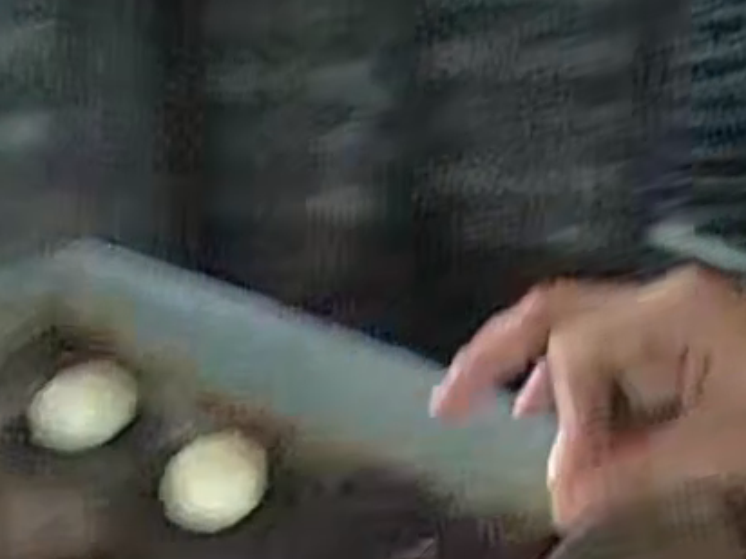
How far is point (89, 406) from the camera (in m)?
0.686
